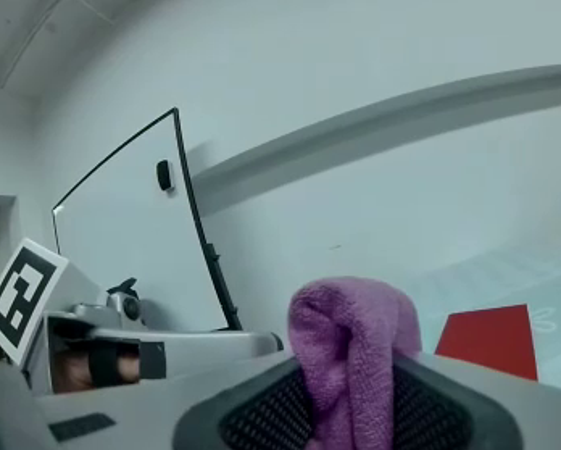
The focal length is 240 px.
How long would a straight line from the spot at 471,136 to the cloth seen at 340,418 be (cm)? 114.2
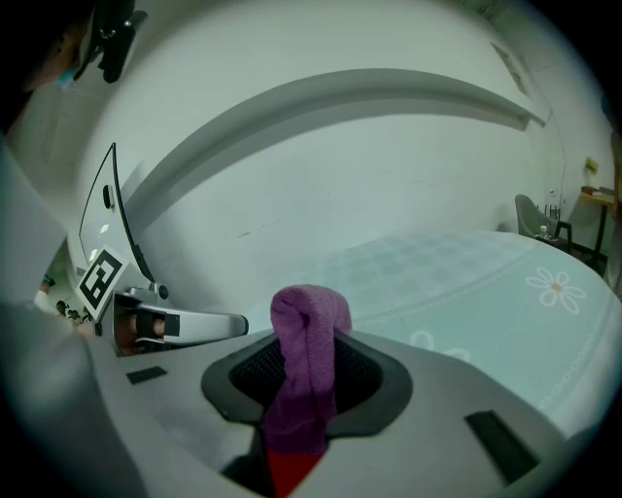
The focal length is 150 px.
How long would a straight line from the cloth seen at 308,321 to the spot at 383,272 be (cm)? 37.6
